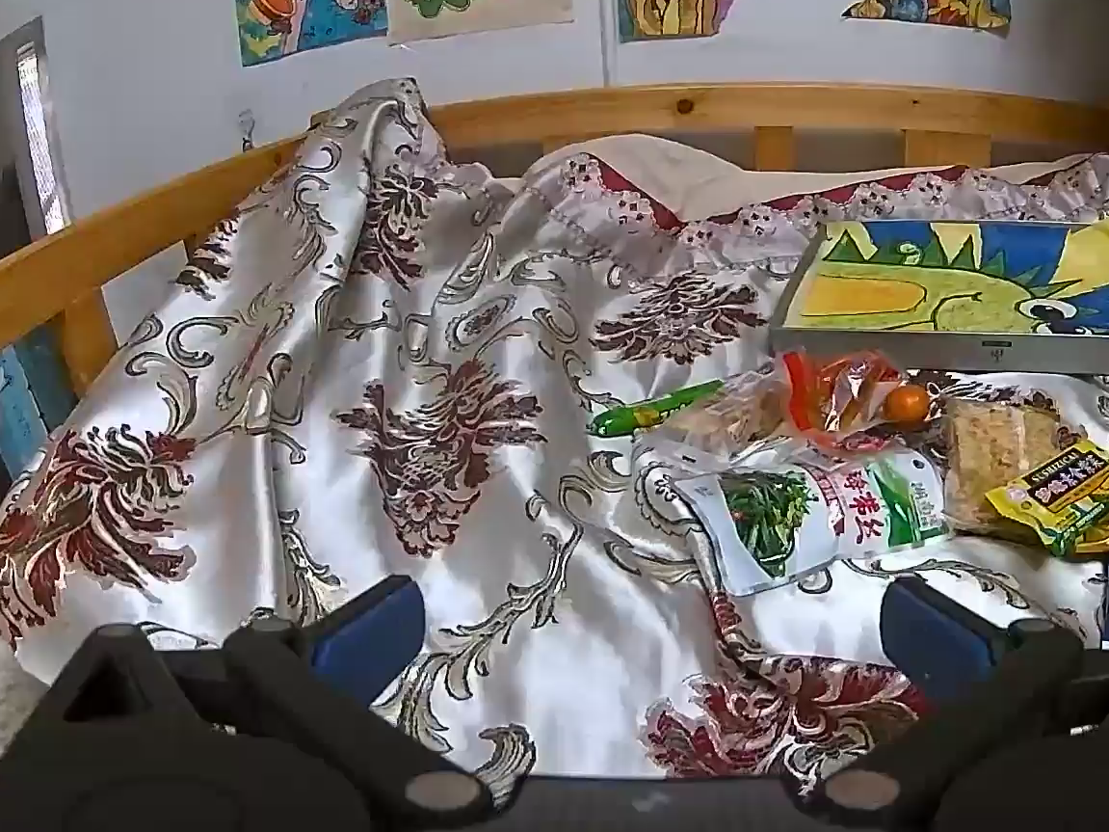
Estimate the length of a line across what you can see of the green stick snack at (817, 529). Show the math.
Real size ~ 5.7 cm
Edge pixels: (806, 466), (824, 566)
Size in pixels = sqrt((824 - 806)**2 + (566 - 466)**2) = 102 px
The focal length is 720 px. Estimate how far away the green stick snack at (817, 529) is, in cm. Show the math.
Distance = focal length * real size / size in pixels = 720 * 5.7 / 102 = 40.2 cm
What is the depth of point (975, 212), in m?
0.727
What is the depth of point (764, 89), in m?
0.799
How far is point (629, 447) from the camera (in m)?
0.482
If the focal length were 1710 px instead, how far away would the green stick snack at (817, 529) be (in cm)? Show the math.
Distance = focal length * real size / size in pixels = 1710 * 5.7 / 102 = 95.6 cm
